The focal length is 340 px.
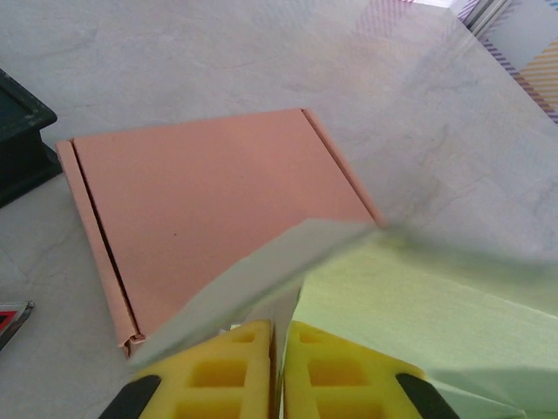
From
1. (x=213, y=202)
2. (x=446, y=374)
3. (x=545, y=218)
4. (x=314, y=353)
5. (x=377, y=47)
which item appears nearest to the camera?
(x=314, y=353)

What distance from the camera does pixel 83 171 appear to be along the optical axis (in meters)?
0.156

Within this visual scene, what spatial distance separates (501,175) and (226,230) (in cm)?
33.3

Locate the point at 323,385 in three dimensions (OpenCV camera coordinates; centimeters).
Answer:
(1.0, 3.7, 7.1)

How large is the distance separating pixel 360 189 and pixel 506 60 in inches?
22.91

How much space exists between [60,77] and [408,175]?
11.10 inches

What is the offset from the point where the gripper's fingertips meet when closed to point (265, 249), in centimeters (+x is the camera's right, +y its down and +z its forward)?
(-0.5, -1.6, 7.6)

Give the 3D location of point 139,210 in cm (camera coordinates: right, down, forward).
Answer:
(-6.1, 0.0, 15.5)

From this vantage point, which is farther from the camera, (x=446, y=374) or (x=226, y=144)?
(x=446, y=374)

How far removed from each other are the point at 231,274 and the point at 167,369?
0.090m

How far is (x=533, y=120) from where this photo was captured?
1.522ft

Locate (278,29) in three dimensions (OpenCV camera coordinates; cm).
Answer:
(0.5, -19.0, 35.6)

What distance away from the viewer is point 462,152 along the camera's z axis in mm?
358

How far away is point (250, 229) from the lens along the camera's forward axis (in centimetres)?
17.1

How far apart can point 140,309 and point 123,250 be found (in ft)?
0.086

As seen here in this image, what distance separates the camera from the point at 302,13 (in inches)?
15.45

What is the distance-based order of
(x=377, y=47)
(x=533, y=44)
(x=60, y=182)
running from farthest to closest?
1. (x=533, y=44)
2. (x=377, y=47)
3. (x=60, y=182)

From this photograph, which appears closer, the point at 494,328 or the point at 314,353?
the point at 314,353

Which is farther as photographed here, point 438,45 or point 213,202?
point 438,45

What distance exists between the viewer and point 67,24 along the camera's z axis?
25.7 centimetres

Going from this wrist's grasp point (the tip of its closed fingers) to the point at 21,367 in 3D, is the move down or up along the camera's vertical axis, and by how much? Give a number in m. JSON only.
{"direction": "down", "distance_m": 0.032}

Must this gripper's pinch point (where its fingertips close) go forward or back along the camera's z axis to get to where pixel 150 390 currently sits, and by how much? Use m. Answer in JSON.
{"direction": "back", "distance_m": 0.034}

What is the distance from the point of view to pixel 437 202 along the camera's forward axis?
30.1cm

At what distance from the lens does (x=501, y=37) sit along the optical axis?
59.9 centimetres

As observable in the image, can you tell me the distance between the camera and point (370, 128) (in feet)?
1.055

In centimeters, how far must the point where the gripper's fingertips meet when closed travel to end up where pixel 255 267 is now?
7.1

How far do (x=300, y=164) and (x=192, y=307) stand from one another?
4.15 inches
